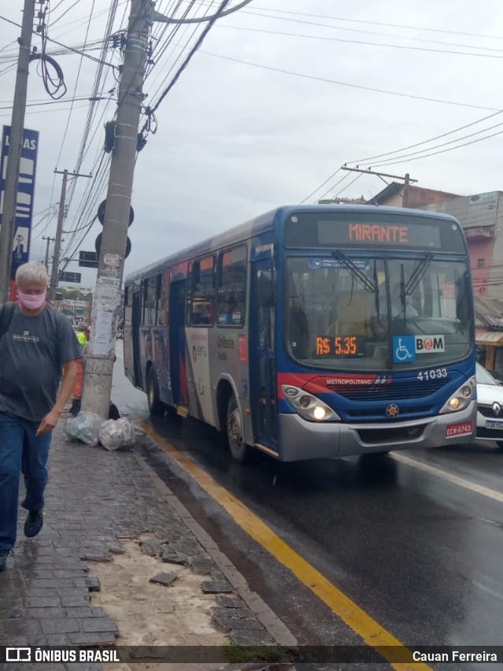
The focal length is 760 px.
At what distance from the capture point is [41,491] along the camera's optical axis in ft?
17.2

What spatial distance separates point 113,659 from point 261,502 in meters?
4.09

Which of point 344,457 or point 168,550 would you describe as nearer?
point 168,550

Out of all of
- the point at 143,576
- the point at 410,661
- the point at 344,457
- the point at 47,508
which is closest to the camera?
the point at 410,661

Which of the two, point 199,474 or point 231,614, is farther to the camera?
point 199,474

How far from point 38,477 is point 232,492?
3391 mm

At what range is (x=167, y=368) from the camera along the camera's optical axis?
13359 mm

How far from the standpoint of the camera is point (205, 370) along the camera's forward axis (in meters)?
10.9

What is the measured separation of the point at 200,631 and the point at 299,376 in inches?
152

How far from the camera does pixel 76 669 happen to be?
3.59 m

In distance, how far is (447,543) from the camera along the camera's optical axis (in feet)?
20.4

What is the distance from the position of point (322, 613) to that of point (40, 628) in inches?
69.1

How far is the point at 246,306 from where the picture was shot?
8.97m

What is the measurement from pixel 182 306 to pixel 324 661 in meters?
8.78

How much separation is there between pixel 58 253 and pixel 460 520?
4565 centimetres

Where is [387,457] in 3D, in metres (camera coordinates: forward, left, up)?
(10.05, -1.81, -1.63)

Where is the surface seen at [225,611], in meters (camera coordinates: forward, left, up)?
(4.52, 0.16, -1.65)

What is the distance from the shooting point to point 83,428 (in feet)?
33.7

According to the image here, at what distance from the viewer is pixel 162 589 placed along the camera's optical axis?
4836 mm

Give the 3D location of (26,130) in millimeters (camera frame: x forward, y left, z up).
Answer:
(18562, 5526, 5033)

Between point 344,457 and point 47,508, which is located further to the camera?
point 344,457

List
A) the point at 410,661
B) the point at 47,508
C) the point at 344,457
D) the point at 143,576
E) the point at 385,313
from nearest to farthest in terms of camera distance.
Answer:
the point at 410,661, the point at 143,576, the point at 47,508, the point at 385,313, the point at 344,457

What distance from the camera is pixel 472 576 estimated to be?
5.43 m
